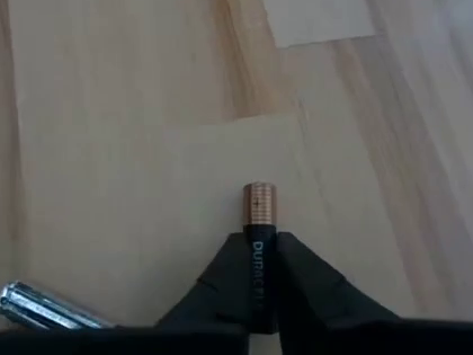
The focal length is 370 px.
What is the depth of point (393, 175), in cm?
12.5
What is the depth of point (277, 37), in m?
0.135
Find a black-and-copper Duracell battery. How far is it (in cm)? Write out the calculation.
Position in the image: (259, 191)
Opposite edges: (260, 183), (260, 333)
Apparent size = 333 - 183 = 150 px
Physical size ~ 4.2 cm
Depth = focal length * physical size / apparent size = 370 * 4.2 / 150 = 10.4 cm
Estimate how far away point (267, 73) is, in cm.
13.1
